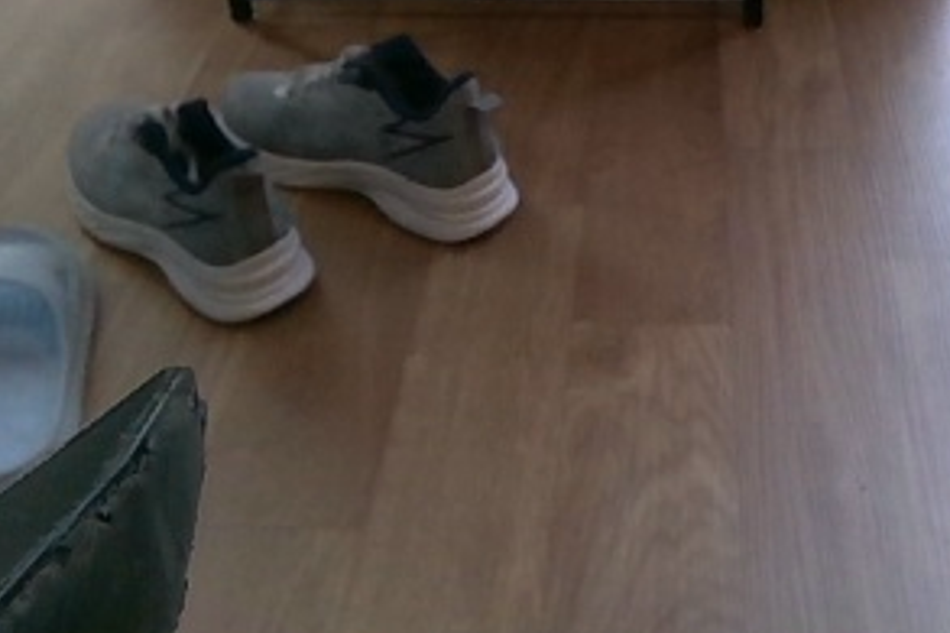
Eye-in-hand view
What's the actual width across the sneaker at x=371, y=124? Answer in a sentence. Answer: The physical width of the sneaker at x=371, y=124 comes out to 4.6 inches.
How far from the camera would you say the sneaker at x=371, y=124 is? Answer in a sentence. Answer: In camera coordinates, the sneaker at x=371, y=124 has a depth of 37.2 inches.
